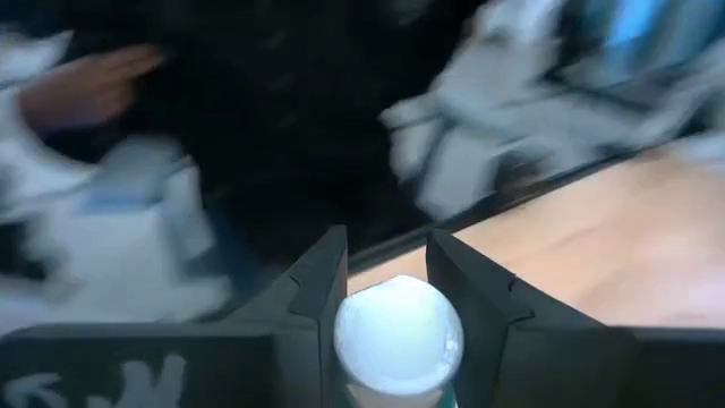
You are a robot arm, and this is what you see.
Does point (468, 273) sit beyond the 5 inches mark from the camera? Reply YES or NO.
NO

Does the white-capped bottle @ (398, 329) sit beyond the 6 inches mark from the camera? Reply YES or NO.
NO

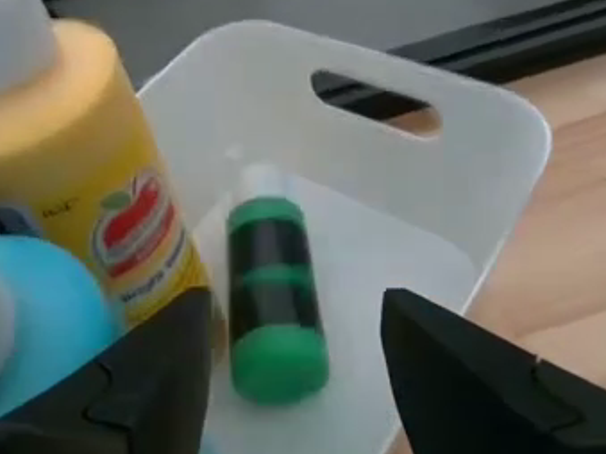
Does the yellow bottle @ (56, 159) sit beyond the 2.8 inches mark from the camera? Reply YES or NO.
YES

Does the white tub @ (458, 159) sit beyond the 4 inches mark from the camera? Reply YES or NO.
YES

